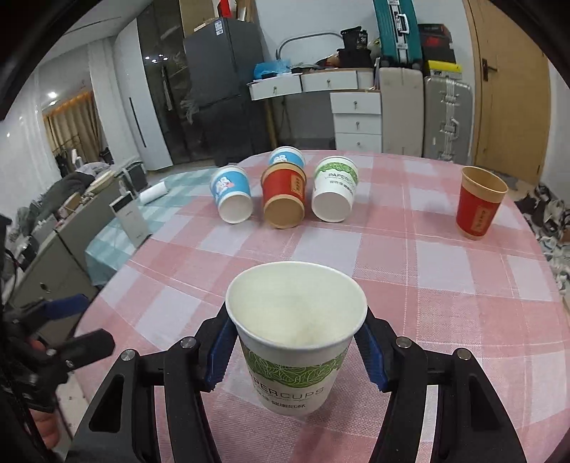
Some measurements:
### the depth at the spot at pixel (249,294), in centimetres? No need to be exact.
10 centimeters

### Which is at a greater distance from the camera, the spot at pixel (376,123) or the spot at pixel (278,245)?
the spot at pixel (376,123)

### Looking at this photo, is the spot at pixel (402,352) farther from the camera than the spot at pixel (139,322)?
no

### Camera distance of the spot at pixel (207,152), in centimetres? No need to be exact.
208 centimeters

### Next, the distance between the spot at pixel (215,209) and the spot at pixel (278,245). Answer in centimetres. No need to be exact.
18 centimeters

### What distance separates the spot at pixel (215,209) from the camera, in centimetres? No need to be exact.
39 centimeters

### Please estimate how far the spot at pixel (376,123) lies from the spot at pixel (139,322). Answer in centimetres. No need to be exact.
163 centimeters

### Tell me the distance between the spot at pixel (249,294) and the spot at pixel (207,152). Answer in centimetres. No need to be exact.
243 centimeters

